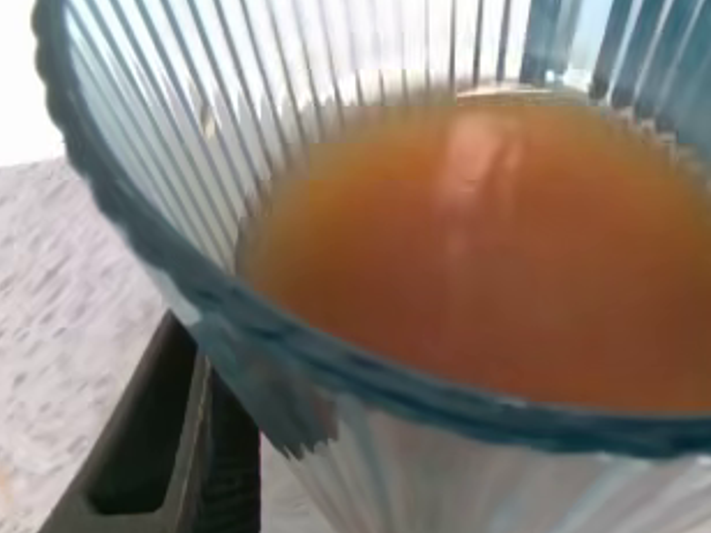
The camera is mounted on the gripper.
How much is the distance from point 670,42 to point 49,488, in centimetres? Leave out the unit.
21.4
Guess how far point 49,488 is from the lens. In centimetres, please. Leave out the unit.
23.7
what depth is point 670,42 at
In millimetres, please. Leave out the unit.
119
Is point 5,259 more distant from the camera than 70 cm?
no
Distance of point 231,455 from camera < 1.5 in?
no
